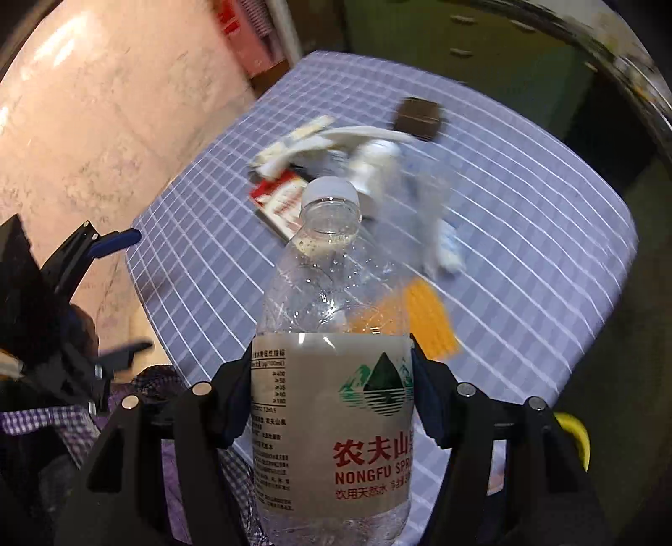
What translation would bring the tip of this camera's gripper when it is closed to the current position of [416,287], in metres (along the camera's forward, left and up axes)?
(0.071, -0.066, 0.027)

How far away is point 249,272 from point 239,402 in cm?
20.2

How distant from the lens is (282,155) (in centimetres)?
25.2

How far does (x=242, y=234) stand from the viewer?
0.924ft

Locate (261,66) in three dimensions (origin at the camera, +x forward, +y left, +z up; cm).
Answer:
(84.2, 32.3, 93.4)

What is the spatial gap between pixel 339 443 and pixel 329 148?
25.0 centimetres

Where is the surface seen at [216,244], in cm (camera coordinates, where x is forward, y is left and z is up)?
(28.5, 13.8, 3.7)

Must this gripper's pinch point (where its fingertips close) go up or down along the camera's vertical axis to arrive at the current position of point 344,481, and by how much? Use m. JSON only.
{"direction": "down", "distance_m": 0.028}

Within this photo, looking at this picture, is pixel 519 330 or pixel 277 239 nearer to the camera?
pixel 519 330

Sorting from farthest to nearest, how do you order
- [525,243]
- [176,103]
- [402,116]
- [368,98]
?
1. [176,103]
2. [368,98]
3. [402,116]
4. [525,243]

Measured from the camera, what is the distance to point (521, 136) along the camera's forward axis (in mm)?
248

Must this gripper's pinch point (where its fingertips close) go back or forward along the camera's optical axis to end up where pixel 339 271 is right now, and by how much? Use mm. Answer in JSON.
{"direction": "back", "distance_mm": 34}

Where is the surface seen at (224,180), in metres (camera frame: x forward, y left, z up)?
(0.321, 0.152, 0.132)

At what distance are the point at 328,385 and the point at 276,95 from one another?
1.584 feet

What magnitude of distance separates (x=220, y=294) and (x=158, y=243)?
6.05 inches

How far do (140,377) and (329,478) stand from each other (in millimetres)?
470

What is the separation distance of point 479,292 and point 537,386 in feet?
0.374

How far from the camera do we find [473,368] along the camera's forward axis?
0.630 ft

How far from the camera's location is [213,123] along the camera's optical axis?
952 mm

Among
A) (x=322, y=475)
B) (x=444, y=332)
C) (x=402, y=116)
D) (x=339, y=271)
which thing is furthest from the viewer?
(x=402, y=116)

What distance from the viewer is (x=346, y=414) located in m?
0.071

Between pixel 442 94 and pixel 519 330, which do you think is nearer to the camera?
pixel 519 330

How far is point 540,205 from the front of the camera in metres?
0.225

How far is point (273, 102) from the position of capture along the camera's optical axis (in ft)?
1.218

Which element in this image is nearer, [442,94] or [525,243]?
[525,243]

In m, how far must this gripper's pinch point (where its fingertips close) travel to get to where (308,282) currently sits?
0.051

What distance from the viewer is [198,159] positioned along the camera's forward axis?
0.356 meters
